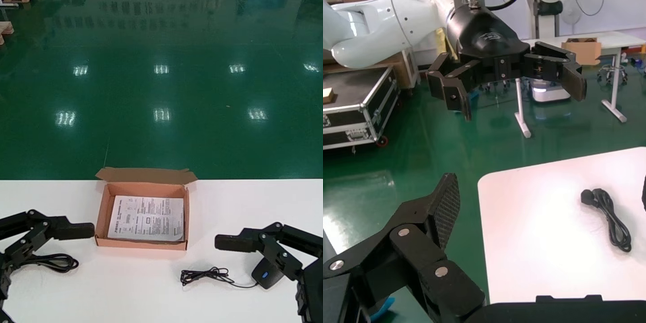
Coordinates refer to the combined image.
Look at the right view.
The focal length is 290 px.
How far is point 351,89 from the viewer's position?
2.78 meters

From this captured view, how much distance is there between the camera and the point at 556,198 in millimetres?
750

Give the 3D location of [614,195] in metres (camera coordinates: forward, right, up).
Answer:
(0.725, 0.340, -0.089)

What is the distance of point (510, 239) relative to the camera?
2.159ft

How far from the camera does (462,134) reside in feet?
9.15

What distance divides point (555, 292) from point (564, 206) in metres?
0.24

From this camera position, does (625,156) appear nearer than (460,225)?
Yes

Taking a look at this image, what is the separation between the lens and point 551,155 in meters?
2.28

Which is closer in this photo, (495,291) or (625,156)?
(495,291)

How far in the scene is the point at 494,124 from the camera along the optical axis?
2.89 meters

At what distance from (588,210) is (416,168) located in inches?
73.77

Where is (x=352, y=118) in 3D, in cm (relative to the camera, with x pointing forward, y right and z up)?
(244.7, -100.1, 32.8)

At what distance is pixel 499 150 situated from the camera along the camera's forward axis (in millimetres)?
2451

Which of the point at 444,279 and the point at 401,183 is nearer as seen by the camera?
the point at 444,279

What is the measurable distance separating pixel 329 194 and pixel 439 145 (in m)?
0.89

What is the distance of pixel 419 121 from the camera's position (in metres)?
3.14

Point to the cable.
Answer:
[609,218]

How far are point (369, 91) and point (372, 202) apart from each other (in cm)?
106.8
